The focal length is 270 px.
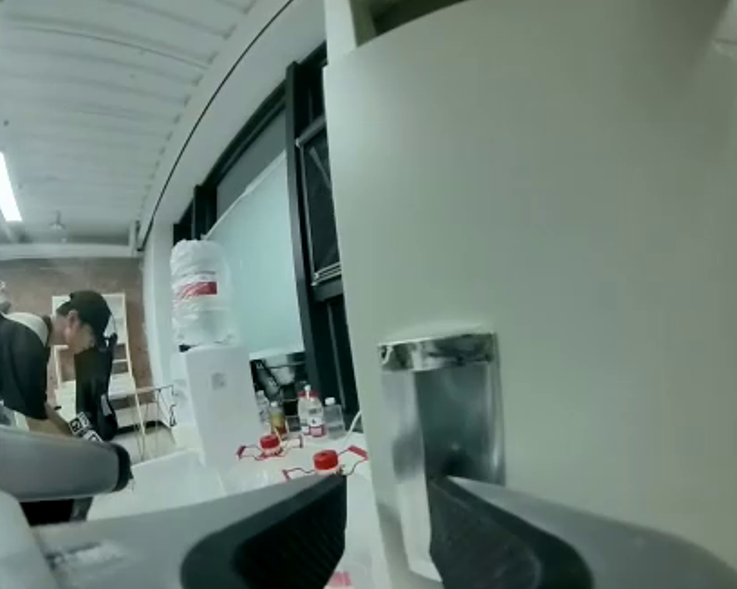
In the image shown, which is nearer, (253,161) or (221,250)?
(221,250)

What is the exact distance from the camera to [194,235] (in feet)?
8.46

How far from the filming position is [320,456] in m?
0.60

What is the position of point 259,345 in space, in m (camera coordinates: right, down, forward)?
(-0.768, 0.344, 1.829)

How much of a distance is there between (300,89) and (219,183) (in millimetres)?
1492

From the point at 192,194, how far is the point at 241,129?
116.1cm

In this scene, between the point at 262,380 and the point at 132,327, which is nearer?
the point at 262,380

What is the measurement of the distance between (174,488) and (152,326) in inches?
115.35

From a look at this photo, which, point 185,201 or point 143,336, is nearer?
point 185,201

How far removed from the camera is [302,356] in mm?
1585

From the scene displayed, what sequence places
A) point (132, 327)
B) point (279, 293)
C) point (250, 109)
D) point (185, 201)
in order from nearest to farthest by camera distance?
point (279, 293)
point (250, 109)
point (185, 201)
point (132, 327)

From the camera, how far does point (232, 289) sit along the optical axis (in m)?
1.23

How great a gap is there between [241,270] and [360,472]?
1.82m

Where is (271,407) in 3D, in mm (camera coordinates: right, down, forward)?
(-474, 532, 1212)

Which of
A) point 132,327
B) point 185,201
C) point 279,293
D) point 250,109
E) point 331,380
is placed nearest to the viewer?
point 331,380

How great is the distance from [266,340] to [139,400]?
3104mm

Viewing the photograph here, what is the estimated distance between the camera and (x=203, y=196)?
266.9 centimetres

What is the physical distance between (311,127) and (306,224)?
0.53 meters

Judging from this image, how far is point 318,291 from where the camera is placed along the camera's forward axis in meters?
1.30

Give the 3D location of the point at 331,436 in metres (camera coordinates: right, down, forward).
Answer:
(-0.167, 0.604, 1.070)

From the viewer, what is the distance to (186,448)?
93.0 centimetres

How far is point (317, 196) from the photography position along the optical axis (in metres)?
1.42

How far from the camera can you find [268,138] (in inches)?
77.61
